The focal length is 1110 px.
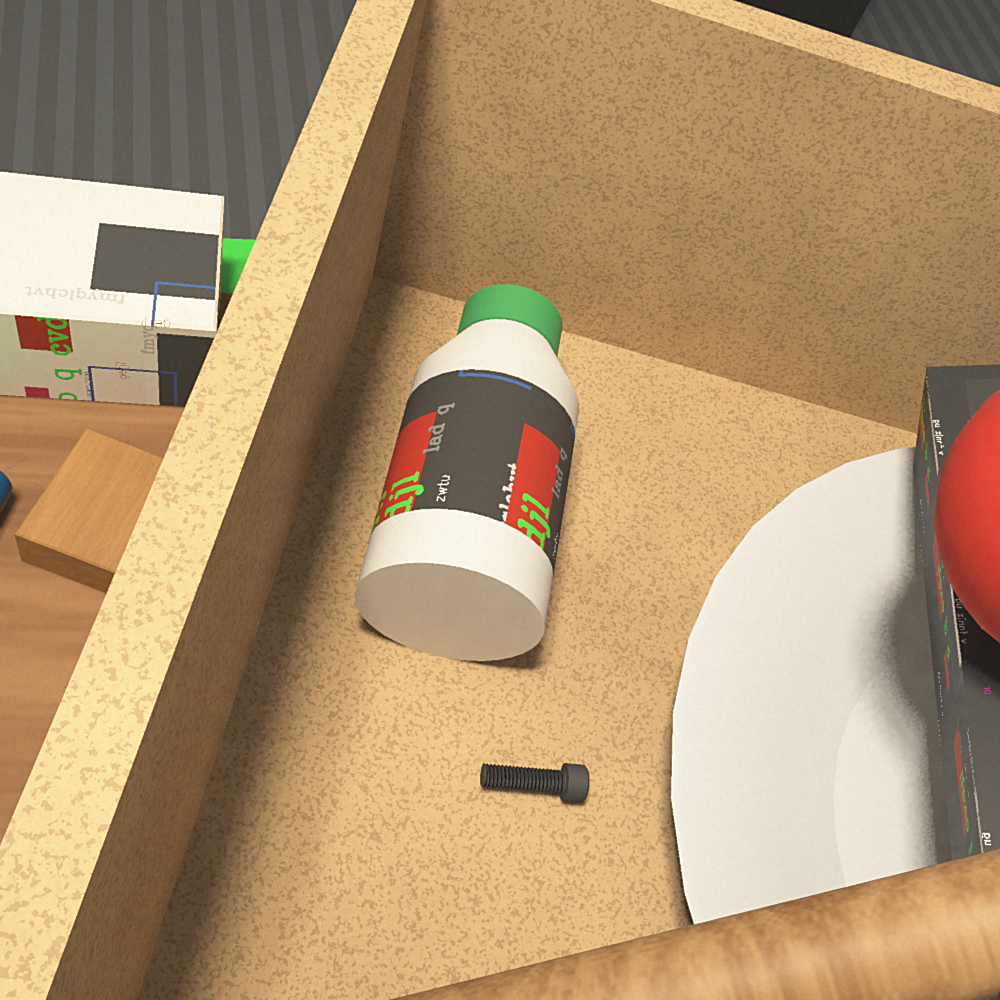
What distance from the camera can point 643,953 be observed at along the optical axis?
0.216 meters

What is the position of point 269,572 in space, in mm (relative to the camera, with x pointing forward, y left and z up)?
(273, 57, -18)

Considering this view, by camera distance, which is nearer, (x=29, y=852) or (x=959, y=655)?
(x=29, y=852)

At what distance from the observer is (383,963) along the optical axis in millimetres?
248

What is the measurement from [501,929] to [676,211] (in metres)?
0.198

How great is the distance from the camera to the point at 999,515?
0.208m

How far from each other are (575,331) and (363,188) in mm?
130

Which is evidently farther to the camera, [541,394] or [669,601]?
[669,601]

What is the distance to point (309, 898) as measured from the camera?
25.2 centimetres

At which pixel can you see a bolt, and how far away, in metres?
(540, 780), 0.272 metres

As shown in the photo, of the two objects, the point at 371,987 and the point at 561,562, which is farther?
the point at 561,562

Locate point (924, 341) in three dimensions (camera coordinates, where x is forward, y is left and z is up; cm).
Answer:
(34.1, -13.1, 4.9)

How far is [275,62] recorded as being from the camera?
1.733 meters

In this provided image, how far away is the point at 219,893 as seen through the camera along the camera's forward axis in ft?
0.813

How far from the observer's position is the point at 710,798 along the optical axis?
0.870 ft

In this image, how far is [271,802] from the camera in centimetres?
26.1

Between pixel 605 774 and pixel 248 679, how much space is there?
9.4 cm

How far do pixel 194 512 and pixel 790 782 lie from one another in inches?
7.26
